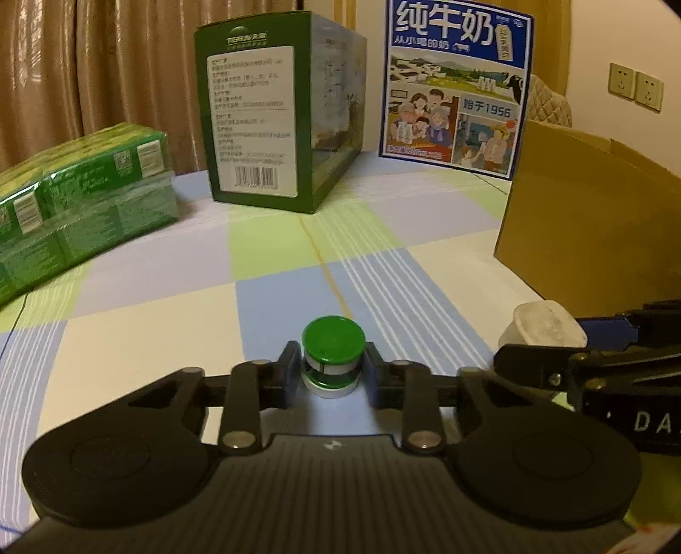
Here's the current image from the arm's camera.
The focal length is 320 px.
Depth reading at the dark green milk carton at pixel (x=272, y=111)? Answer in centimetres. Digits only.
26.5
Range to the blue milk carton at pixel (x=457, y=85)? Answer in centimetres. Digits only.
38.9
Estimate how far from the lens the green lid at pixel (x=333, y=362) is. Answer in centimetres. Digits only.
13.3
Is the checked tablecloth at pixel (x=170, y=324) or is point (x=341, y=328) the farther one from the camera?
checked tablecloth at pixel (x=170, y=324)
